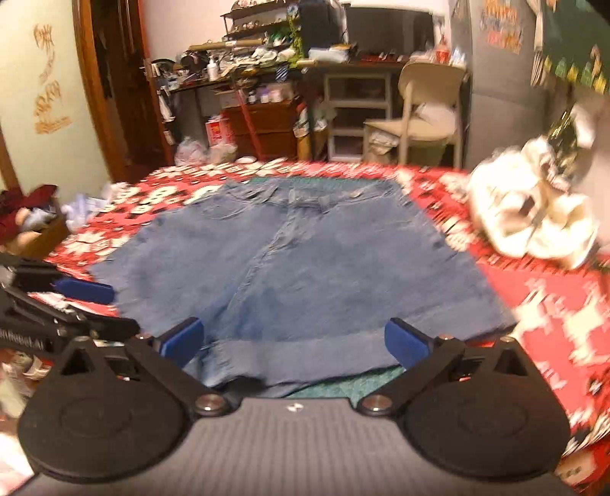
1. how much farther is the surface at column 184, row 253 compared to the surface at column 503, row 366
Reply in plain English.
The camera's distance to the surface at column 184, row 253 is greater than its distance to the surface at column 503, row 366 by 301 millimeters.
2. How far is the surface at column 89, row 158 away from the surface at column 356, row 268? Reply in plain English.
The estimated distance from the surface at column 356, row 268 to the surface at column 89, row 158 is 1891 millimeters.
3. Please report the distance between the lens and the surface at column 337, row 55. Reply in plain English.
Seen from the camera, the surface at column 337, row 55 lies at a depth of 1303 millimeters.
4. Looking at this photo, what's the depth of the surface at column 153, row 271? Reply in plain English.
In camera coordinates, the surface at column 153, row 271 has a depth of 345 millimeters.
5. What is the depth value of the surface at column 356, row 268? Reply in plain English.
The camera is separated from the surface at column 356, row 268 by 308 millimeters.
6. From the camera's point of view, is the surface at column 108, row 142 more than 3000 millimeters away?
No.
